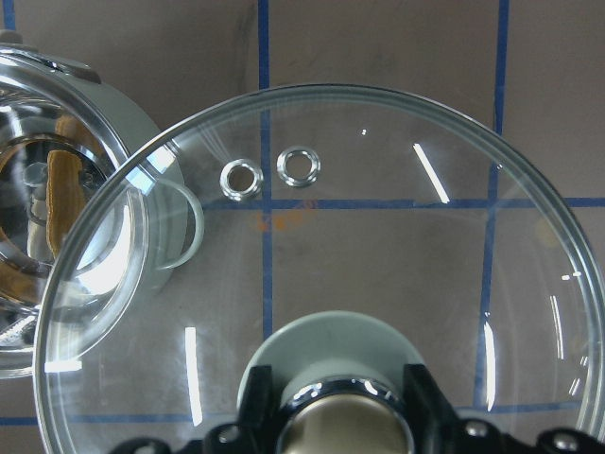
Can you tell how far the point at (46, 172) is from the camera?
402 millimeters

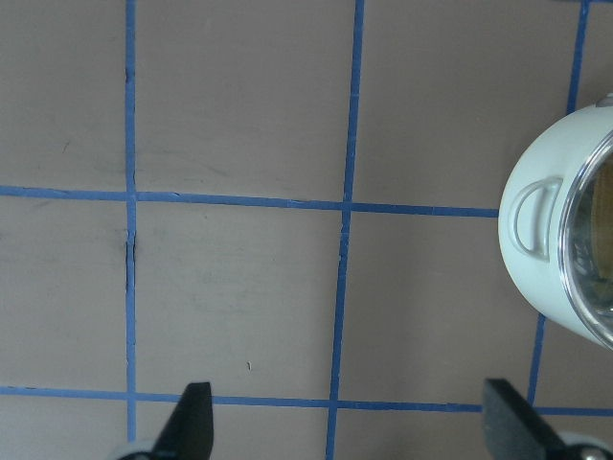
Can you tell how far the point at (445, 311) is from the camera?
523 millimeters

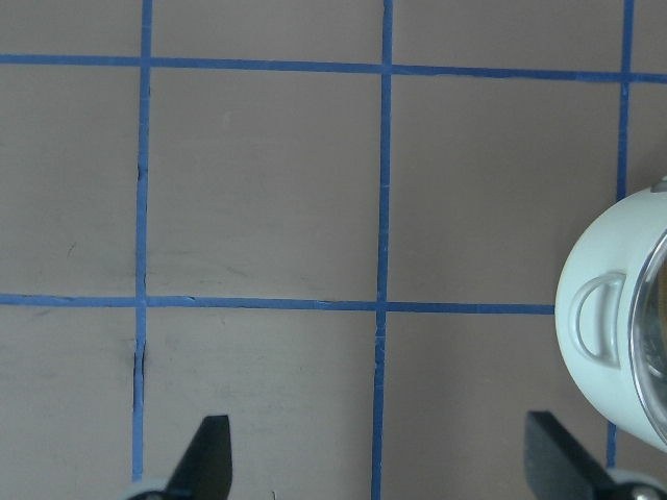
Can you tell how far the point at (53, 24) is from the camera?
478 millimeters

